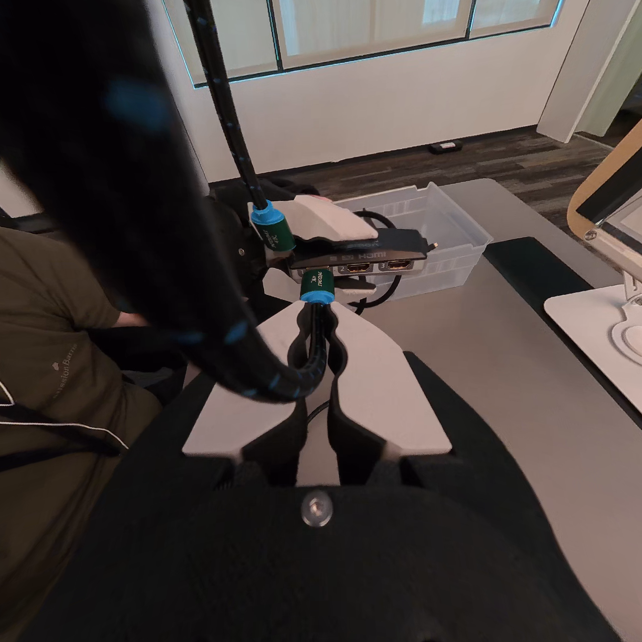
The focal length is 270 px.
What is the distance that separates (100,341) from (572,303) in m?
0.906

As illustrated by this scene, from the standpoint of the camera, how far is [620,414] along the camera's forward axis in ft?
1.075

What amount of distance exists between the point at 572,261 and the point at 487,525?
2.105 feet

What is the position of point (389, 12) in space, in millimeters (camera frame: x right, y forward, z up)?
(517, 2046, 2340)

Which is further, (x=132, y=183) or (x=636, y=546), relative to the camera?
(x=636, y=546)

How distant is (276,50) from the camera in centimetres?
209.0

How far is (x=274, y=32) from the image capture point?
202.0 centimetres

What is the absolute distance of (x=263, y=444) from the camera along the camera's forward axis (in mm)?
66

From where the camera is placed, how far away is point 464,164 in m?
2.424

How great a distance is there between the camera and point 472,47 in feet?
7.282

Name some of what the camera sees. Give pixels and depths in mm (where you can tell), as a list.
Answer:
- switch (361, 258): 169 mm
- cable (314, 342)

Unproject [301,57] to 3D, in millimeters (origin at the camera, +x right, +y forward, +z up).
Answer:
(-155, 2138, 2096)

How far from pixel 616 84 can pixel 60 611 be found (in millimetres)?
3953

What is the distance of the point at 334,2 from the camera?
1.965 metres

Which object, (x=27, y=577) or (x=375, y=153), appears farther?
(x=375, y=153)

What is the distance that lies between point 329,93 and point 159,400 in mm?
2759

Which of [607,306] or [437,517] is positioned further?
[607,306]

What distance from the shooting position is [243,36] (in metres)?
2.012
